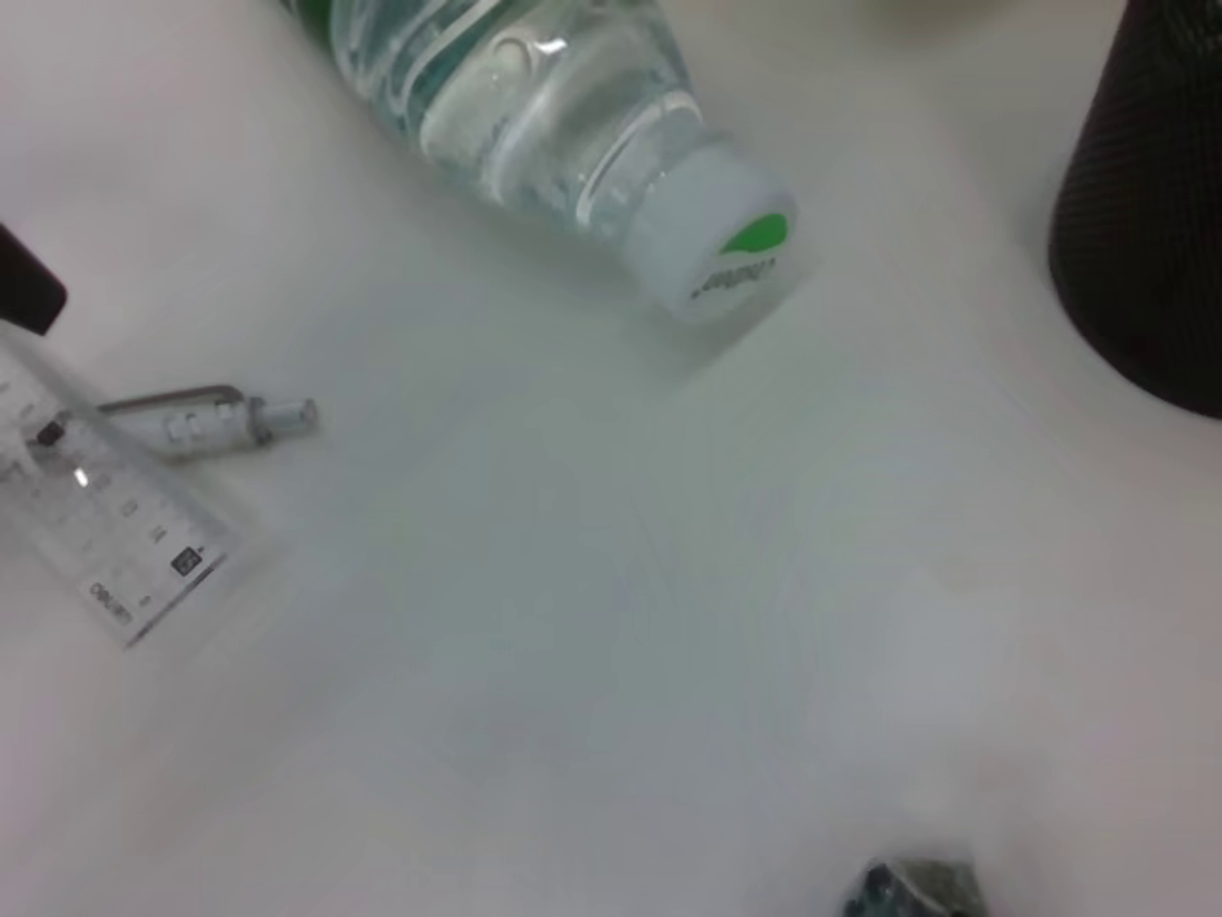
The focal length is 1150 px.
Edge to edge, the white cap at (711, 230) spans 1.2 inches.
